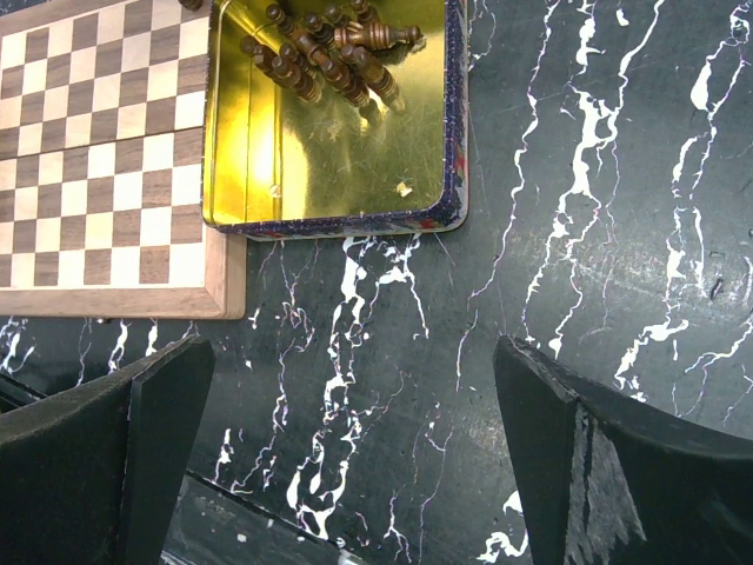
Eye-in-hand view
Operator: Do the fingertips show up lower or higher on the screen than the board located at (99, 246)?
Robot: Lower.
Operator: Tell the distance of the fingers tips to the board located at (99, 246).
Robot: 349 mm.
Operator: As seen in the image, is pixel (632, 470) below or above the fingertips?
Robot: Below.
